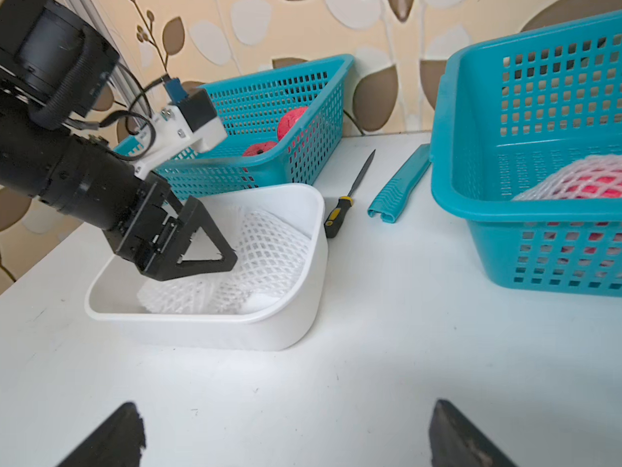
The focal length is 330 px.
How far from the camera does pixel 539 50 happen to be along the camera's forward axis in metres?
0.35

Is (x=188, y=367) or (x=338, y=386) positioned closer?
(x=338, y=386)

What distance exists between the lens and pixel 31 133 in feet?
0.69

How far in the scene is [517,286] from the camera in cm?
27.2

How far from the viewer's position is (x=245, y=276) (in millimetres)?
348

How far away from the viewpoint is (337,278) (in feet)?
1.10

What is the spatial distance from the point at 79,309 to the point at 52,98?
12.57 inches

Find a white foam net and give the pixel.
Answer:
(259,259)

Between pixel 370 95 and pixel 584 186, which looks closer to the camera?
pixel 584 186

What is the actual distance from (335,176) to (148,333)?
297 millimetres

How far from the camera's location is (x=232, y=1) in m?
0.51

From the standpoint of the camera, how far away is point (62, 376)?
34.3 cm

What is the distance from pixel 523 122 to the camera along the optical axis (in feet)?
1.27

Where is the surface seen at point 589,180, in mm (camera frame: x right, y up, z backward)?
(179, 32, -235)

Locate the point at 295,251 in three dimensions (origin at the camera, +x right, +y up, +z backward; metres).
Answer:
(-0.016, -0.016, -0.332)

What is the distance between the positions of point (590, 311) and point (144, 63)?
77.8 cm

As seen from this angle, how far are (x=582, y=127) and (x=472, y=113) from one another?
0.360 ft
